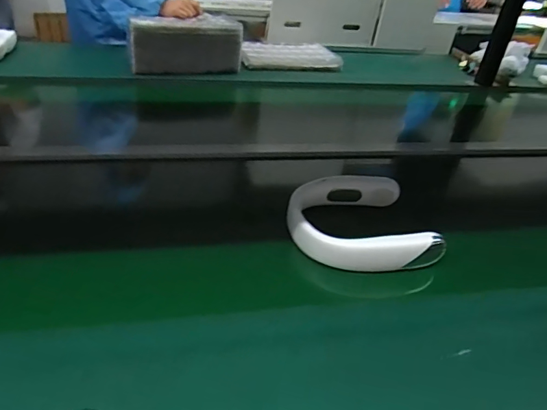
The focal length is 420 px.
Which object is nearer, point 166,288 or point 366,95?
point 166,288

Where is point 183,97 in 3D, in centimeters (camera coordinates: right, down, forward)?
(-28.3, -33.7, 130.4)

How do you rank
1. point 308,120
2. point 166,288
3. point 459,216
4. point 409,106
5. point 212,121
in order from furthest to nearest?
1. point 409,106
2. point 459,216
3. point 308,120
4. point 212,121
5. point 166,288

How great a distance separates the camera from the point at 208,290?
0.52 metres

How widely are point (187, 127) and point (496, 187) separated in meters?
1.35

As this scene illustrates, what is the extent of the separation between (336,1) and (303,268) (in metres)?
1.29

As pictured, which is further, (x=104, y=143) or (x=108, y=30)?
(x=104, y=143)

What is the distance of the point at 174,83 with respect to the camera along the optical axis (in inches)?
50.00

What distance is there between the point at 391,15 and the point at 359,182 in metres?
1.17

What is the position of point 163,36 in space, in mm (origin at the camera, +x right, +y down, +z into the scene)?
(-316, -482, 1184)

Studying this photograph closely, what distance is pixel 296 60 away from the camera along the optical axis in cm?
141.4

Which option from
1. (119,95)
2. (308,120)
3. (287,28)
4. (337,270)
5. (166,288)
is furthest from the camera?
(308,120)

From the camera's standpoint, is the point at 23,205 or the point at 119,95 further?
the point at 23,205

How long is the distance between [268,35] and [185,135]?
0.52m

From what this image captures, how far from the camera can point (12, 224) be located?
1646 mm

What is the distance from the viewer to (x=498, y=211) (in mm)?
1902

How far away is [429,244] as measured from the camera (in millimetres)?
591

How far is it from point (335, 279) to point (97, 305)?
1.056 ft

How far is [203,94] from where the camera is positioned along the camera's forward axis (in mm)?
1312

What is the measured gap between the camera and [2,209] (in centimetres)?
158.1

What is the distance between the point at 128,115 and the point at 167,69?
1.635 feet

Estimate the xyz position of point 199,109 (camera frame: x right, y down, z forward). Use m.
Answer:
(-0.240, -0.309, 1.348)

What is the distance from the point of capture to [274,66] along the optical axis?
136.9cm
